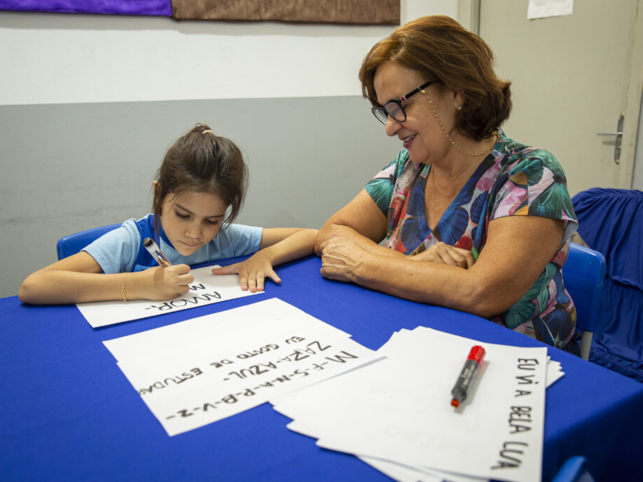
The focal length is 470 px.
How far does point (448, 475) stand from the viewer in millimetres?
530

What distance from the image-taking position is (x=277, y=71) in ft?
9.12

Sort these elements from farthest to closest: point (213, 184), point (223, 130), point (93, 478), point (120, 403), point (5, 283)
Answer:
point (223, 130), point (5, 283), point (213, 184), point (120, 403), point (93, 478)

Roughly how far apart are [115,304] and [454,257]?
0.82 meters

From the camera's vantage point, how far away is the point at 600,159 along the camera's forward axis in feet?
9.21

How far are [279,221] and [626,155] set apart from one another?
2.06 metres

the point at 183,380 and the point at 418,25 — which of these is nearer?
the point at 183,380

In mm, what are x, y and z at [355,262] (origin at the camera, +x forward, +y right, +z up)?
(1199, 86, -56)

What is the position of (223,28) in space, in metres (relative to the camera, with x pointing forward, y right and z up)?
(2.58, -0.53, 1.16)

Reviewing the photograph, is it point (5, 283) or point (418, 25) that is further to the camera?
point (5, 283)

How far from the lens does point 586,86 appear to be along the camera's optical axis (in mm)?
2815

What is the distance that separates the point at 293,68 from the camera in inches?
111

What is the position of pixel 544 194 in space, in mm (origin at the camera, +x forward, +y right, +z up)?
(1079, 514, 107)

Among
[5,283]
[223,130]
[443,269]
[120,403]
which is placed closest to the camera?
[120,403]

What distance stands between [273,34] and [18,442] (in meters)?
2.56

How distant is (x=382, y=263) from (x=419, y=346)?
1.11 feet

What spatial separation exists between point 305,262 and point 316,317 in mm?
457

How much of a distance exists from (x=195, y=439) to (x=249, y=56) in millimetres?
2457

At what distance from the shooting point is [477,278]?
103 centimetres

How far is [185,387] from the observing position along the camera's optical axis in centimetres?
73

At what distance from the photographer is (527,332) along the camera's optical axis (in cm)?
114

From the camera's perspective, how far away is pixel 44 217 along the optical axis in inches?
91.2

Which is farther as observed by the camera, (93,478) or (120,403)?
(120,403)
